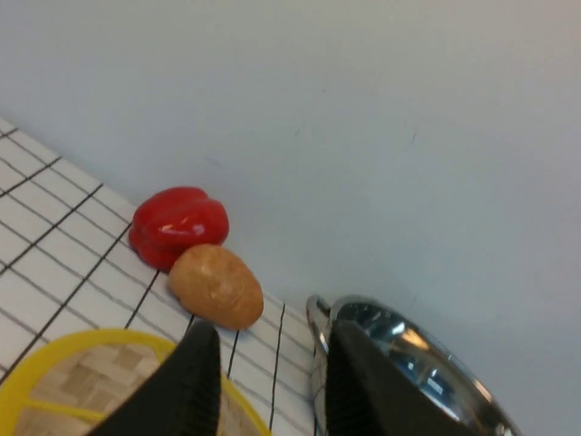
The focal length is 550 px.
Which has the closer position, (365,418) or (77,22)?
(365,418)

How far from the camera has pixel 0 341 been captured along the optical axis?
337mm

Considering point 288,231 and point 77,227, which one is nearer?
point 77,227

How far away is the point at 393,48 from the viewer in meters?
0.548

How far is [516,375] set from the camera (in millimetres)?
697

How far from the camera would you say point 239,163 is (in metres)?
0.594

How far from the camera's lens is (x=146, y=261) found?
51.0 centimetres

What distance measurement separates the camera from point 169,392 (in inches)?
3.28

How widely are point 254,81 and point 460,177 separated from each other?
0.243m

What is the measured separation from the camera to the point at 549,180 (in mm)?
600

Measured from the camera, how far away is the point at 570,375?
0.696 m

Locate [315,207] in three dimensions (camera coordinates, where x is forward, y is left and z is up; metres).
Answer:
(0.613, -0.028, 0.012)

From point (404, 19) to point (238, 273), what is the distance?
0.291 m

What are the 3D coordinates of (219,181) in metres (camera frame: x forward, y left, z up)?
(0.601, 0.078, 0.040)

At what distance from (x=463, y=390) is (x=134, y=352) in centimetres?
39.9

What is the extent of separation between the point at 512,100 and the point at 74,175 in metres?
0.451

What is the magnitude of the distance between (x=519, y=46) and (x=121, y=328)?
45.2 cm

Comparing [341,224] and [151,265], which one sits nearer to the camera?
[151,265]

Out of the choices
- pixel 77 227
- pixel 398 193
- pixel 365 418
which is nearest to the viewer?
pixel 365 418

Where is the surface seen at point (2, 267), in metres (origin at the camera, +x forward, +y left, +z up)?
(0.386, 0.208, -0.036)

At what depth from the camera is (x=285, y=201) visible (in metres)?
0.610

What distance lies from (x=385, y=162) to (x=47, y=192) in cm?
34.2

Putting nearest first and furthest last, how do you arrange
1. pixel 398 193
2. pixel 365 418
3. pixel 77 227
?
pixel 365 418, pixel 77 227, pixel 398 193
